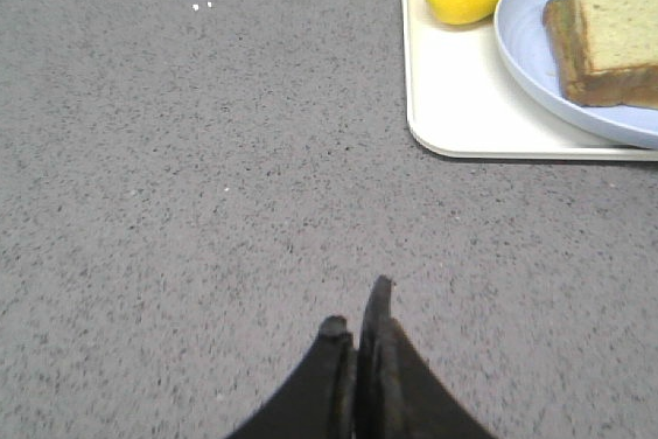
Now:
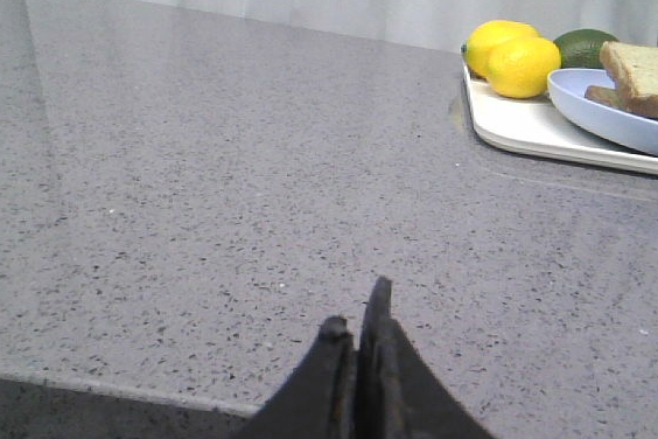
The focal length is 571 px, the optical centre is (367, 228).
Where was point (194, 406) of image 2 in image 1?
out of view
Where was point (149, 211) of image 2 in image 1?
[64, 404]
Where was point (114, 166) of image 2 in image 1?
[16, 323]
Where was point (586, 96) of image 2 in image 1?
[542, 27]
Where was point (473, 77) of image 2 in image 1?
out of view
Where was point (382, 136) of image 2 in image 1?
[305, 162]
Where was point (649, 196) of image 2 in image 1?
[597, 209]
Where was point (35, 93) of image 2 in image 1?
out of view
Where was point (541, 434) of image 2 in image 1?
out of view
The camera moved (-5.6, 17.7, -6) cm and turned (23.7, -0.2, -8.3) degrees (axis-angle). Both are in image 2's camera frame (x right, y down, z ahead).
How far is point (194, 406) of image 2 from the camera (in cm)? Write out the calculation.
Match in image 1: out of view, so can't triangulate
Estimated depth ≈ 18.4 cm
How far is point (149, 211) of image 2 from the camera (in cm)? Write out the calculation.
Match in image 1: (64, 404)
Lens distortion: small
Without the rotation = (64, 404) rotated by (-23.7, 0.2, 8.3) degrees = (-52, 655)
Shift in y = 655 - 211 = 444 px
Pixels from centre = 655 - 228 = 427 px
Depth = (focal length · move down - pixels from centre · move ahead) / shift = (571 · 17.7 - 427 · (-6)) / 444 = (10106.7 - (-2562)) / 444 = 12668.7 / 444 = 28.5 cm
